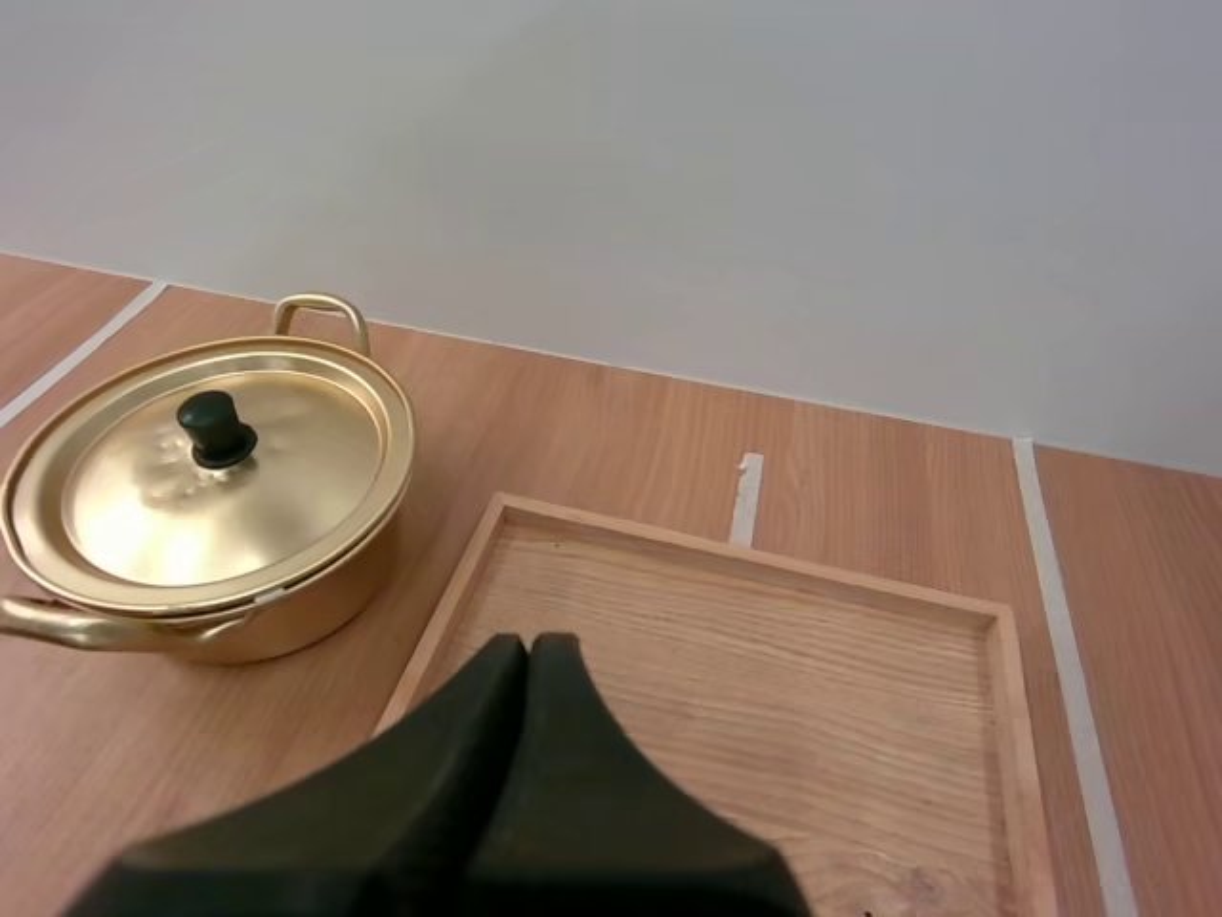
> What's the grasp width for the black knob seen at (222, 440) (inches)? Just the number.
0.8
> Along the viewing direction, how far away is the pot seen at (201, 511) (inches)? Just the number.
12.1
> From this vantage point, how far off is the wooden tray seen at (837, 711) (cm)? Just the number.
32.6
